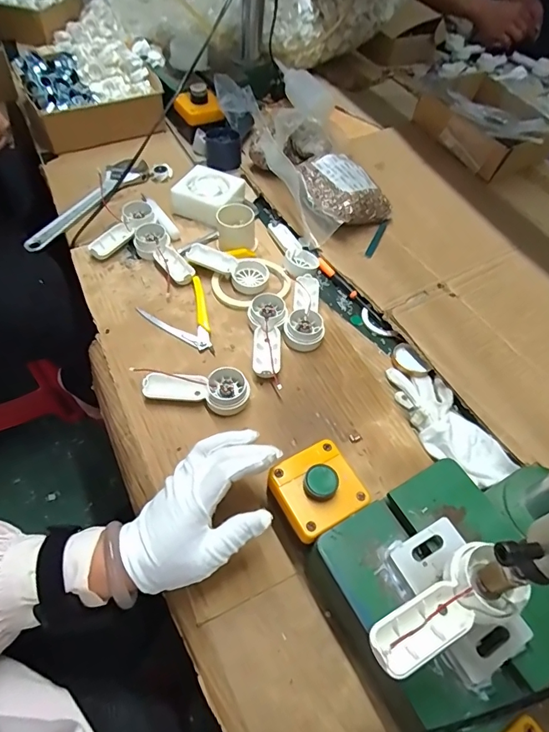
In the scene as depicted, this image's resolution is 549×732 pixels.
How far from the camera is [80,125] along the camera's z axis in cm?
71.9

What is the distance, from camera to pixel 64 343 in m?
1.00

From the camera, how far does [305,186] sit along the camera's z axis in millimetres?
624

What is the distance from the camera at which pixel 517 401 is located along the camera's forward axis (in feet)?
1.64

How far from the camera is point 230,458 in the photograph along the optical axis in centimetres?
36.6

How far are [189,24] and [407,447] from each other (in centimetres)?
94.9

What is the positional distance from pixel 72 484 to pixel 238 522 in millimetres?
993

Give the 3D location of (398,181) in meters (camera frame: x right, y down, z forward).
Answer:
(0.208, -0.309, 0.738)

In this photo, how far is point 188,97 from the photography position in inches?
28.79

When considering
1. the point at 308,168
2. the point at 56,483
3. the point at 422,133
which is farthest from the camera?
the point at 56,483

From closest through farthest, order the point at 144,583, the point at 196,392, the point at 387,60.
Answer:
the point at 144,583 → the point at 196,392 → the point at 387,60

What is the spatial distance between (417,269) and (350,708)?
20.05 inches

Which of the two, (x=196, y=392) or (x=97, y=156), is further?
(x=97, y=156)

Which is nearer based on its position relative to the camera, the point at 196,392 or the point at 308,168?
the point at 196,392

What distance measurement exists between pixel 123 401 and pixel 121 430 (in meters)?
0.03

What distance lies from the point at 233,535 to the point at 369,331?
0.32 metres

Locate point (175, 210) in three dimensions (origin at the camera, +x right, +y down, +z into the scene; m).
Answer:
(-0.146, -0.230, 0.650)

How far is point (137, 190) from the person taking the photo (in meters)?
0.70

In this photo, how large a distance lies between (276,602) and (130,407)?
24.3 centimetres

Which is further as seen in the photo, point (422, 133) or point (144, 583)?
point (422, 133)

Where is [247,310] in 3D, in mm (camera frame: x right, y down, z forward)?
(-34, -69, 549)

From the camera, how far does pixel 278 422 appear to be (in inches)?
18.90

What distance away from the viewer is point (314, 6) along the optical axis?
0.86 metres
